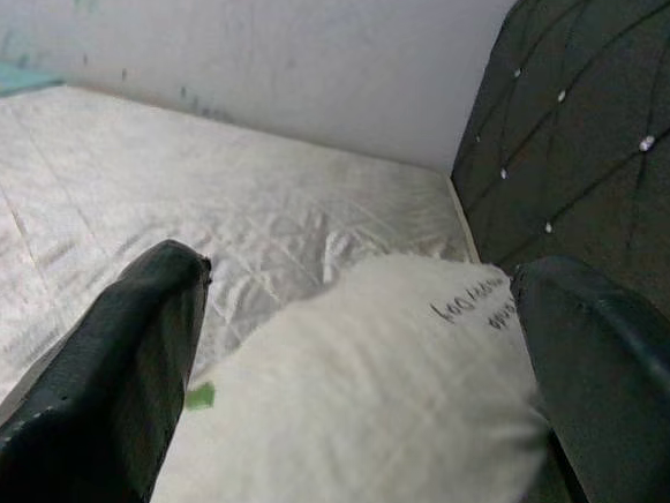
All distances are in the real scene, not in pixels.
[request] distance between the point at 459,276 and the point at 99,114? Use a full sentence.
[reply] Measured point to point, the point at 459,276 and the point at 99,114 are 1081 mm apart.
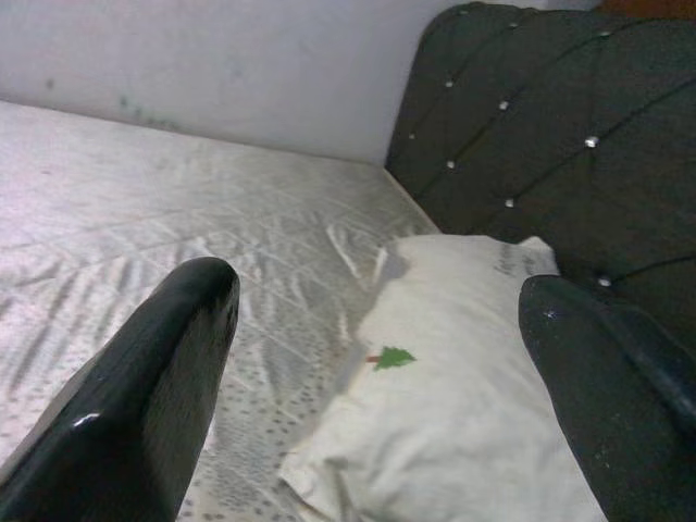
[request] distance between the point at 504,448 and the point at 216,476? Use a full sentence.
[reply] Measured point to point, the point at 504,448 and the point at 216,476 are 283 mm apart.
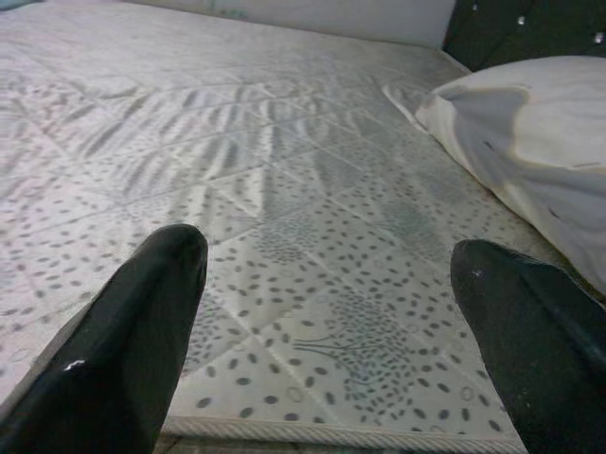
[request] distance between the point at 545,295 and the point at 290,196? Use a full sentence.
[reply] Measured point to point, the point at 545,295 and the point at 290,196 are 383 mm apart.
